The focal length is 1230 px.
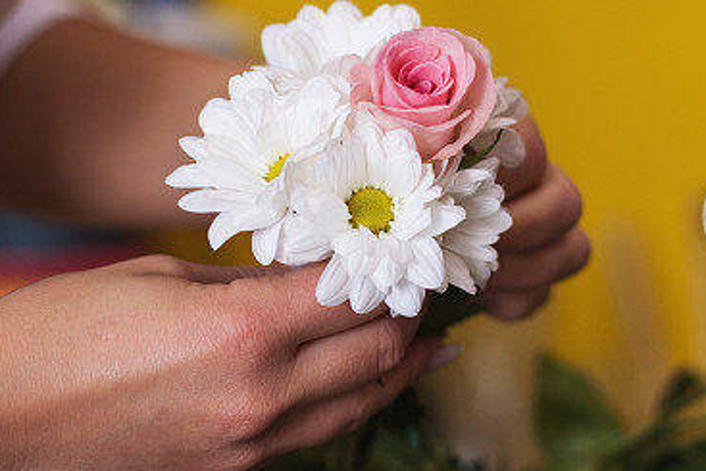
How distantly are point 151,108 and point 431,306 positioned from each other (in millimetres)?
270

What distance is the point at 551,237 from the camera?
0.57 metres

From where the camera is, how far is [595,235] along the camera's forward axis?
201 cm

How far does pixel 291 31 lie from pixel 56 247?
4.40ft

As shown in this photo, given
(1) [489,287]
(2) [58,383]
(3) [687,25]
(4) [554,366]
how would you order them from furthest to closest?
(3) [687,25], (4) [554,366], (1) [489,287], (2) [58,383]

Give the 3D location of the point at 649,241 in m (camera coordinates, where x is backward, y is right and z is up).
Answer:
(-2.01, 0.49, -0.01)

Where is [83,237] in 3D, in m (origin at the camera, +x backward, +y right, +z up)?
(-1.74, -0.38, 0.00)

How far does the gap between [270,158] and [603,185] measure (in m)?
1.60

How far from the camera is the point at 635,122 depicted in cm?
198

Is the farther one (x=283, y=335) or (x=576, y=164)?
(x=576, y=164)

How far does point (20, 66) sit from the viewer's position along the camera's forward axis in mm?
731

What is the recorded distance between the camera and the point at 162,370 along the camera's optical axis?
44cm

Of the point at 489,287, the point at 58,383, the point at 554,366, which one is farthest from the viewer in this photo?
the point at 554,366

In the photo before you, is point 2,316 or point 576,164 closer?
point 2,316

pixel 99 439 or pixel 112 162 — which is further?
pixel 112 162

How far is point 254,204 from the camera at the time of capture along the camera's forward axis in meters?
0.43

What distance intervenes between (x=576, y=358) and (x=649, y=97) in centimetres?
45

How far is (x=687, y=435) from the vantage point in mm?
714

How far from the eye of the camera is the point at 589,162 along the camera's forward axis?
2.00 metres

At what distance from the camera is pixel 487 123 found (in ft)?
1.52

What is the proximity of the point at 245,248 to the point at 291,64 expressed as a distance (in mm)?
351

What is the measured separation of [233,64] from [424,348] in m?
0.25

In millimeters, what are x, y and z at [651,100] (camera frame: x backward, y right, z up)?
(-1976, 482, 218)
